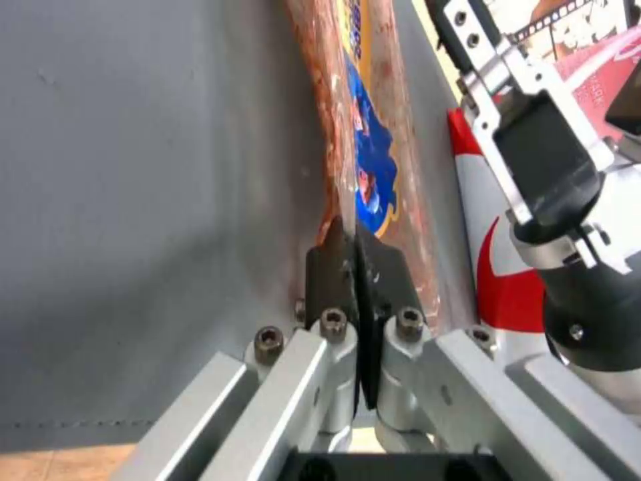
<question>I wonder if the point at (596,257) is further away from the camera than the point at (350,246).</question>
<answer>yes</answer>
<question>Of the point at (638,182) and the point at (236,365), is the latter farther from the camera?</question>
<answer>no</answer>
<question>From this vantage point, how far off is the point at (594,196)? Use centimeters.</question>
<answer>14.8 cm</answer>
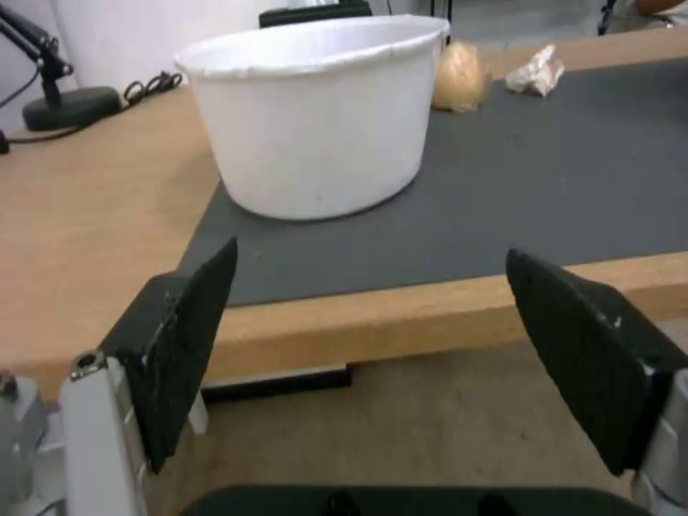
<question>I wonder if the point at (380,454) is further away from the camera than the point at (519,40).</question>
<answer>no</answer>
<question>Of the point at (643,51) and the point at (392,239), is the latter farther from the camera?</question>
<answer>no</answer>
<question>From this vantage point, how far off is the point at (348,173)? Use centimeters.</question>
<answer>24.4 cm</answer>
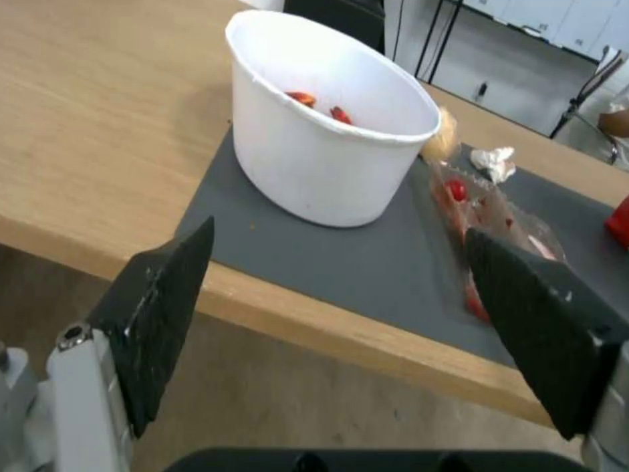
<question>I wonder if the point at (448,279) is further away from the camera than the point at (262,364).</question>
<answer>no</answer>
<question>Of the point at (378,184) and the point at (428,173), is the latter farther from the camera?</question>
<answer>yes</answer>
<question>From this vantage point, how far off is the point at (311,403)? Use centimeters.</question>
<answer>105.0 cm</answer>
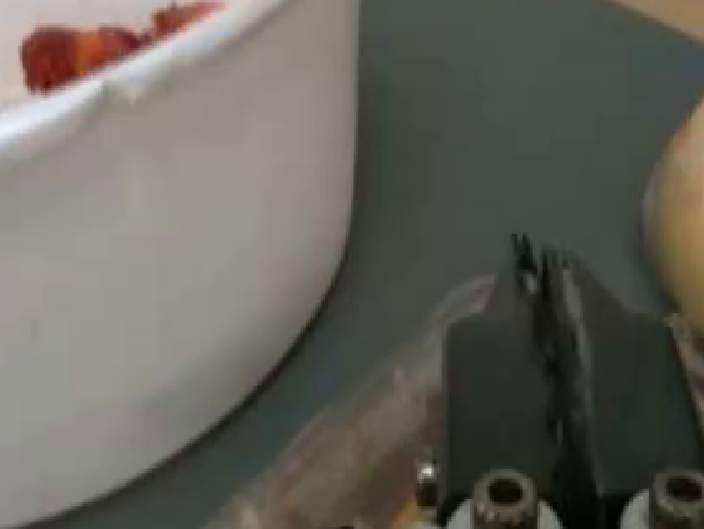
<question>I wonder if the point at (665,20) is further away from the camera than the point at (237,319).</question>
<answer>yes</answer>
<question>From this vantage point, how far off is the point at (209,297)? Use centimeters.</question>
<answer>20.0 cm</answer>
